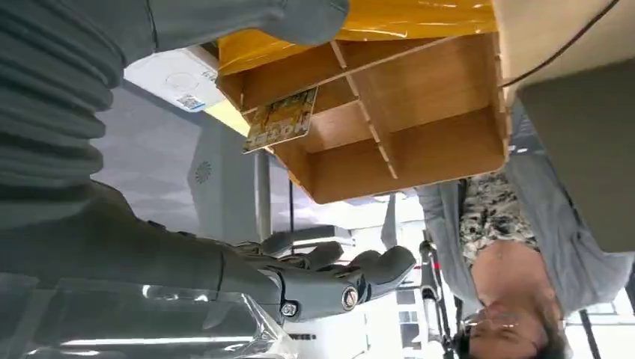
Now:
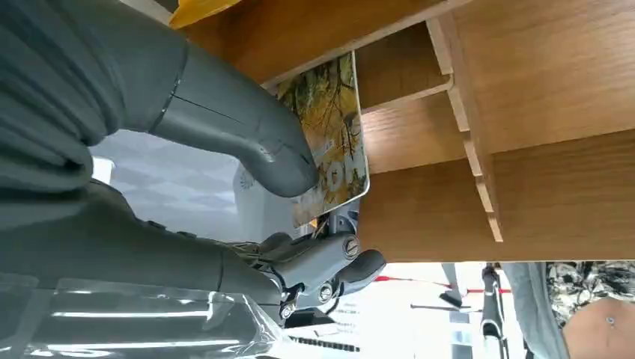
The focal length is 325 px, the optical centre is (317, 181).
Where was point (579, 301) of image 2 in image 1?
[480, 245]
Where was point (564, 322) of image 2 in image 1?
[471, 264]
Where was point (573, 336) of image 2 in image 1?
[477, 271]
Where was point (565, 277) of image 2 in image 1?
[471, 229]
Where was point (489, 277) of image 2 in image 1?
[425, 249]
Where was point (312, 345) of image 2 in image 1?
hidden
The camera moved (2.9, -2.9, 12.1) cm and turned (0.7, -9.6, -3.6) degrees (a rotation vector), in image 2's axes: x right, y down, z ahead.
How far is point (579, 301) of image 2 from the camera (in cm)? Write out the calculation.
Same point in image 1: (480, 245)
Lens distortion: small
Corrected for the turn = (480, 245) rotated by (-0.7, 9.6, 3.6) degrees = (551, 269)
Parallax in y = 269 − 301 = -32 px
Pixels from centre = 269 − 181 = 88 px
Depth = (focal length × move down − pixels from centre × move ahead) / parallax = (325 × (-2.9) − 88 × 12.1) / (-32) = (-942.5 − 1064.8) / (-32) = -2007.3 / (-32) = 62.7 cm
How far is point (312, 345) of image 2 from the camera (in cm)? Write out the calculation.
Same point in image 1: hidden, so can't triangulate
Depth ≈ 505.4 cm
